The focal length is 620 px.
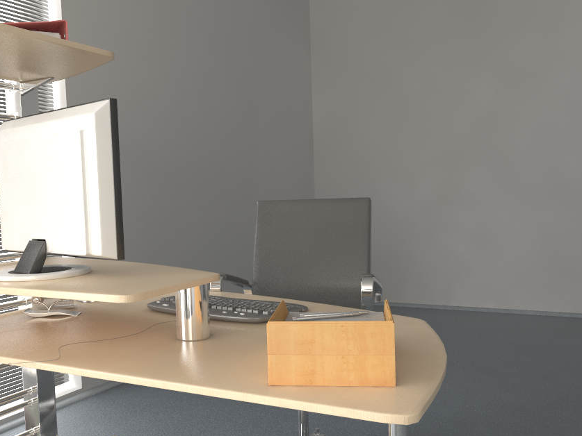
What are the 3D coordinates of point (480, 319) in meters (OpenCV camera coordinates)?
(1.54, 0.82, 5.03)

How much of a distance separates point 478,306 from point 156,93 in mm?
3266

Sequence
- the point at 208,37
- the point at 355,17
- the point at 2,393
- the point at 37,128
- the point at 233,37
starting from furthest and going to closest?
the point at 355,17
the point at 233,37
the point at 208,37
the point at 2,393
the point at 37,128

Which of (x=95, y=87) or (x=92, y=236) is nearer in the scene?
(x=92, y=236)

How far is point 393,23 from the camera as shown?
18.3ft

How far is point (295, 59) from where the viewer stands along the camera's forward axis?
567 centimetres

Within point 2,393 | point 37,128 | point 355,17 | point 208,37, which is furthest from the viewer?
point 355,17

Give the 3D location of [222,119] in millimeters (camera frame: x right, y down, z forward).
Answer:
(-506, -728, 4571)

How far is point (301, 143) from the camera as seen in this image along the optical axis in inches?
227

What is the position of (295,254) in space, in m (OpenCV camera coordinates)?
(0.02, 0.15, 2.52)

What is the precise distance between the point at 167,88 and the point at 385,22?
8.15ft

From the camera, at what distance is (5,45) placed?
58.5 inches

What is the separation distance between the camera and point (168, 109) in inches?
158

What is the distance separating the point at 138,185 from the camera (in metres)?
3.73

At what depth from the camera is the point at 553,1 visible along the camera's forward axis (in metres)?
5.00

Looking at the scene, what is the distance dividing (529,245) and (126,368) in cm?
455

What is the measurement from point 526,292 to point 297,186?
2166mm

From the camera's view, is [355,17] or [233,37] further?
[355,17]

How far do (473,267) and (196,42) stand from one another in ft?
9.77

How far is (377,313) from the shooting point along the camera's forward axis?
53.7 inches

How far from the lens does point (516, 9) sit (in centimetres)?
512

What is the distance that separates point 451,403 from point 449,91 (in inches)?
123
